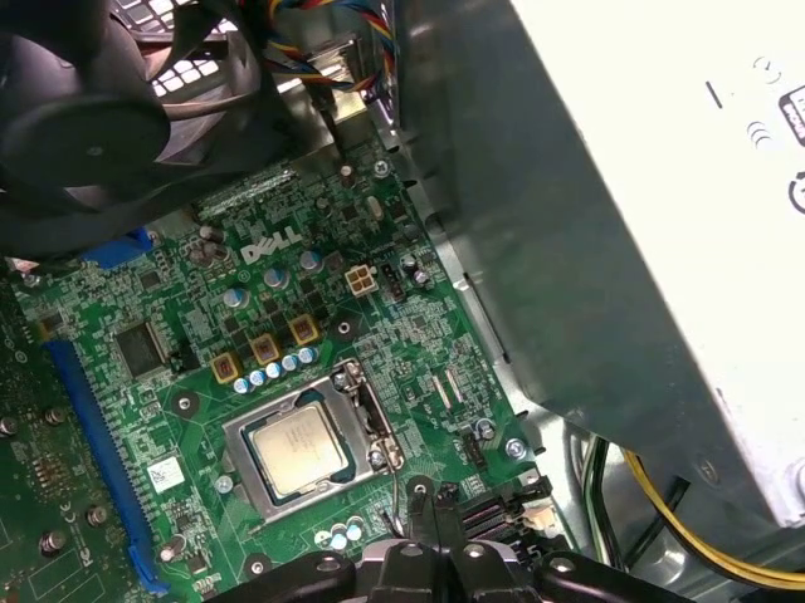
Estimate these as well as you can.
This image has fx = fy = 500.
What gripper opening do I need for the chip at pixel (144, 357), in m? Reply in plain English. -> Around 0.016 metres, I'd say.
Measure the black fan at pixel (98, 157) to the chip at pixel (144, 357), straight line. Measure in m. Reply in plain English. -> Approximately 0.112 metres.
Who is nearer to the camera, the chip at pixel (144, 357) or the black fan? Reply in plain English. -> That would be the black fan.
